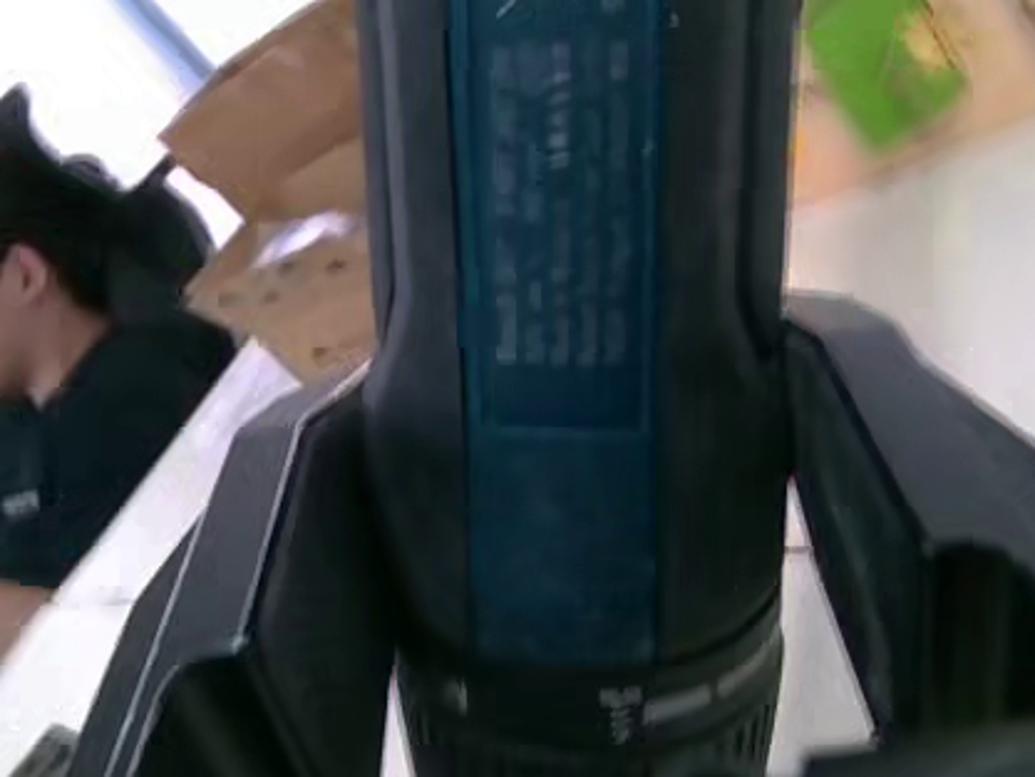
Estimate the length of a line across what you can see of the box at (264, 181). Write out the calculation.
Physical size: about 19.5 cm
Endpoints: (256, 44), (276, 356)
Size in pixels = sqrt((276 - 256)^2 + (356 - 44)^2) = 313 px
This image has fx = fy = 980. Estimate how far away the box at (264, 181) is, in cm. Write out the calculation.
Distance = focal length * physical size / size in pixels = 980 * 19.5 / 313 = 61.1 cm
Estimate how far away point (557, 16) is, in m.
0.063
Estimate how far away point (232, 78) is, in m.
0.621
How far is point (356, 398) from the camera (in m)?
0.084
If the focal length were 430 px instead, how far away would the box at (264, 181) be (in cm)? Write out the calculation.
Distance = focal length * physical size / size in pixels = 430 * 19.5 / 313 = 26.8 cm
